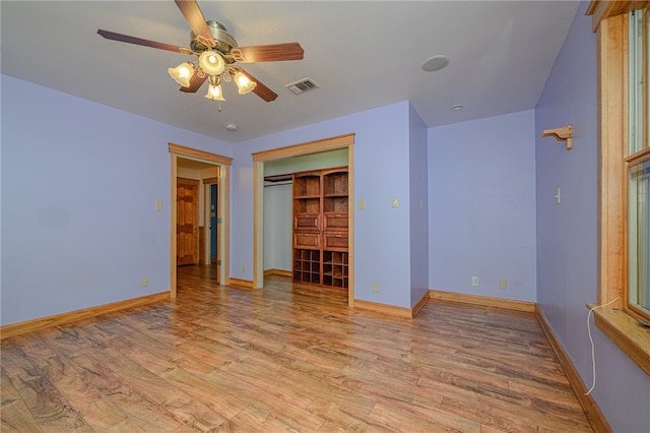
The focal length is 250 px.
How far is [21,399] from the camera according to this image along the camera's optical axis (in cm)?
158

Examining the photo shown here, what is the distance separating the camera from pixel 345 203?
444 centimetres

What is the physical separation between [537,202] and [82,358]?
190 inches

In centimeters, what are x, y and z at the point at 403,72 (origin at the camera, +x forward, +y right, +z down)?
(235, 74, -135)

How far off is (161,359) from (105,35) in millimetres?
2295

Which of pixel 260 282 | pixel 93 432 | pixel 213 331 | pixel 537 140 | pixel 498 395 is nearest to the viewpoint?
pixel 93 432

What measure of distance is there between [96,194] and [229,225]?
1.90 metres

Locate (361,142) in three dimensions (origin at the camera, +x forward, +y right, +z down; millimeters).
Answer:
(3256, 471, -961)

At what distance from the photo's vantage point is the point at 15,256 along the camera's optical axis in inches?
97.4

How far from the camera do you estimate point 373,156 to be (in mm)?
3164

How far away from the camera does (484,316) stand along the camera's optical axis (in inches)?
116

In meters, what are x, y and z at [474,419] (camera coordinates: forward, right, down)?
(1.41, 0.84, 1.14)

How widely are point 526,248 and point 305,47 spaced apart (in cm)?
344

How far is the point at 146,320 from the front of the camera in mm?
2826

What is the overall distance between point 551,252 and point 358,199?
202 cm

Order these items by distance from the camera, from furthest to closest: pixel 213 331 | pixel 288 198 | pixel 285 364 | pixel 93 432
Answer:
1. pixel 288 198
2. pixel 213 331
3. pixel 285 364
4. pixel 93 432

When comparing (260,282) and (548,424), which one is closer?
(548,424)

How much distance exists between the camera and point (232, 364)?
195 cm

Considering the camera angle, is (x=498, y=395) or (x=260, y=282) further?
(x=260, y=282)

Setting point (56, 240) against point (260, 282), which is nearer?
point (56, 240)

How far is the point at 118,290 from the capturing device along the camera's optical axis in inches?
125

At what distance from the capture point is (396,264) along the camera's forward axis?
9.78 ft

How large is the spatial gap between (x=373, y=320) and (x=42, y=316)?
3.53m
